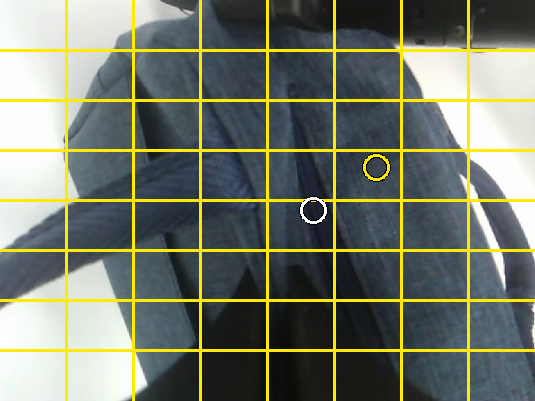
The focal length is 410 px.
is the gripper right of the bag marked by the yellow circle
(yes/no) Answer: No
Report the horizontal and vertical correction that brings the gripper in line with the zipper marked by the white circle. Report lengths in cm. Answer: right 0.9; up 2.9
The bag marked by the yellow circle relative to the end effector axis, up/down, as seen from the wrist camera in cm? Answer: up 3.9
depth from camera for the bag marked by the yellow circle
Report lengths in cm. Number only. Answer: 10.7
